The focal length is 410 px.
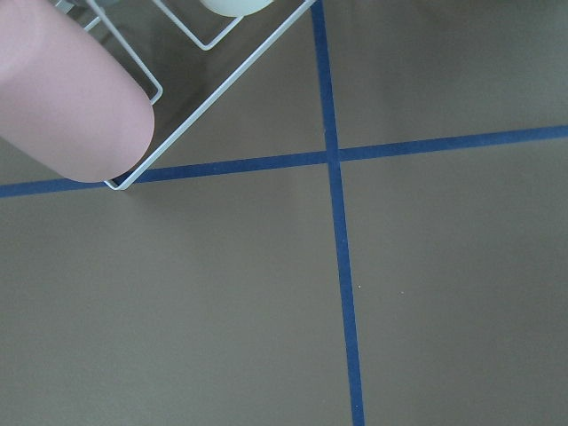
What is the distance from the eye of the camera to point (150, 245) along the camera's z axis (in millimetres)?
332

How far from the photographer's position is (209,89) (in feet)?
1.072

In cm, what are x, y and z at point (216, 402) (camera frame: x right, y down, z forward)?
(-5.6, 15.3, 33.8)

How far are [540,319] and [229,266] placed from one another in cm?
25.8

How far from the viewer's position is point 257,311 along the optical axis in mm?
335

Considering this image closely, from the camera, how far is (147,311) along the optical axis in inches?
13.18

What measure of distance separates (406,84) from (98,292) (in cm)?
29.8

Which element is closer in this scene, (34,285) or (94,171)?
(94,171)

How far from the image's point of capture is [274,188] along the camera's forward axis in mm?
331

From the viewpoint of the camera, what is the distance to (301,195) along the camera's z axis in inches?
13.04

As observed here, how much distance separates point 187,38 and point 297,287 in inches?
8.50

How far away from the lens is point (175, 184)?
1.083 feet

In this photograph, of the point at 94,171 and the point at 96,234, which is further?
the point at 96,234

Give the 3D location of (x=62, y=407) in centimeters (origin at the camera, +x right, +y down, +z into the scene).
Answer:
(-18.2, 15.8, 33.8)

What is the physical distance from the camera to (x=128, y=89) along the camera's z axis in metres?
0.240

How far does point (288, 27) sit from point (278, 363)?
270 millimetres

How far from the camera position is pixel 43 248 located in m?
0.332

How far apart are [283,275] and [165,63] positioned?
0.632ft

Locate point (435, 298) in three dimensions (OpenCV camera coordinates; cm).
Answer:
(12.3, 6.8, 33.6)

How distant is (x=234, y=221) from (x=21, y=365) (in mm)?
211

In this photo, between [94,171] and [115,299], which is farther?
[115,299]
